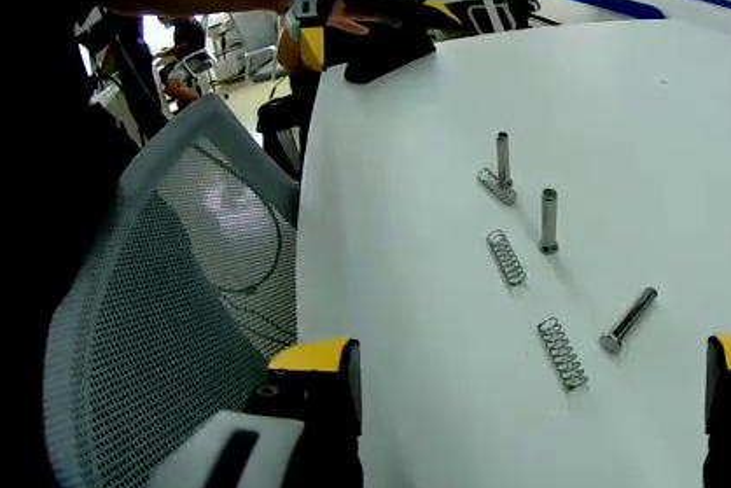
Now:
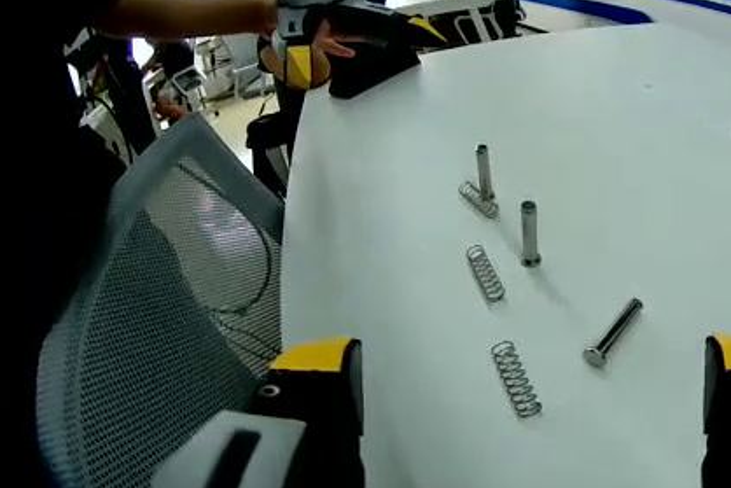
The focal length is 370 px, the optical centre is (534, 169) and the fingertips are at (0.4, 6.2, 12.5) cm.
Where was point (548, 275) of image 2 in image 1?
[564, 262]
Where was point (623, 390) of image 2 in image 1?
[635, 379]
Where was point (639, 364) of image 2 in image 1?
[652, 352]
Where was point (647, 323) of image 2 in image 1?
[662, 310]
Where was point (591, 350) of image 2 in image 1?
[608, 336]
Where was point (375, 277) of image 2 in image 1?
[392, 260]
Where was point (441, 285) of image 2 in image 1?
[459, 270]
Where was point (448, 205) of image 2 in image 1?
[466, 191]
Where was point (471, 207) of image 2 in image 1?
[489, 193]
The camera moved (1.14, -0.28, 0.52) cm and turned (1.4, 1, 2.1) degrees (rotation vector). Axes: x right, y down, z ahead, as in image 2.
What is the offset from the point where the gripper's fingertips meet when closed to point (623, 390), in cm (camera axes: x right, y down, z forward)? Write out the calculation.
Same point in image 1: (635, 379)
Lens distortion: too large to triangulate
Estimated depth: about 19.8 cm
Right of the camera: about 5.6 cm
Down from the camera: about 14.0 cm
Offset = (right, down, depth) - fingertips = (5.6, 14.0, 19.8) - (0.4, 6.2, 12.5) = (5.2, 7.8, 7.3) cm
Between the fingers? no
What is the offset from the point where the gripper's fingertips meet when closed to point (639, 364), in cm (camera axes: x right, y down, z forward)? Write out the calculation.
Same point in image 1: (652, 352)
Lens distortion: too large to triangulate
Estimated depth: about 21.3 cm
Right of the camera: about 6.9 cm
Down from the camera: about 12.9 cm
Offset = (right, down, depth) - fingertips = (6.9, 12.9, 21.3) - (0.4, 6.2, 12.5) = (6.5, 6.7, 8.8) cm
Between the fingers? no
